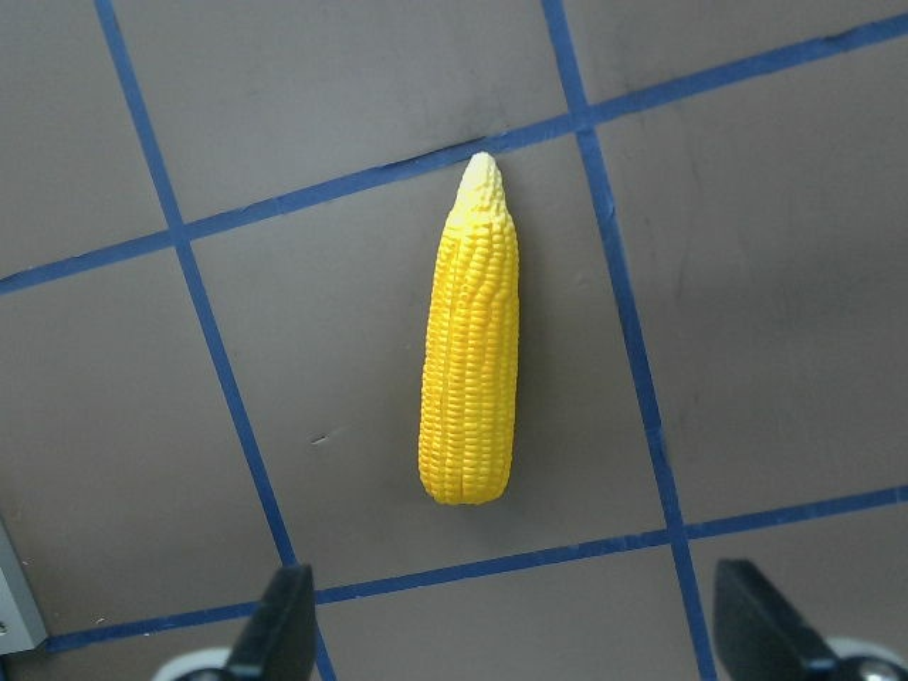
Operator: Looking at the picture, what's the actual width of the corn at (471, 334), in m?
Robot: 0.046 metres.
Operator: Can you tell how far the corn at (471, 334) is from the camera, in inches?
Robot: 13.0 inches.
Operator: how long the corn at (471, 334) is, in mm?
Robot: 181 millimetres.
